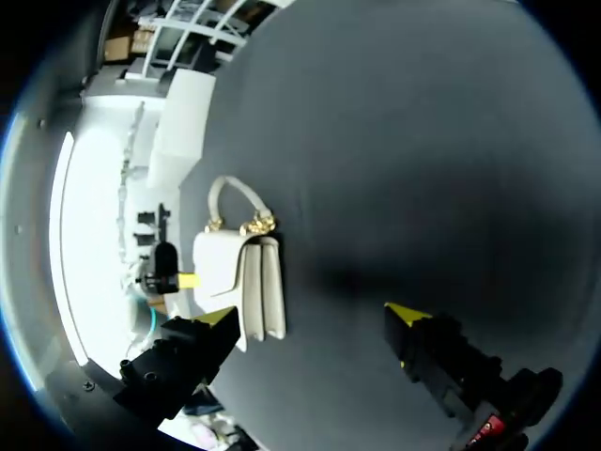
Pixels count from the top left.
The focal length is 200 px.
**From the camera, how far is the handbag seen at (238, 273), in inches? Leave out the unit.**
7.3

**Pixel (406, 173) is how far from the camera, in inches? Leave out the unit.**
5.1

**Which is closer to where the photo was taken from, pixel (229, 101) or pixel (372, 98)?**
pixel (372, 98)

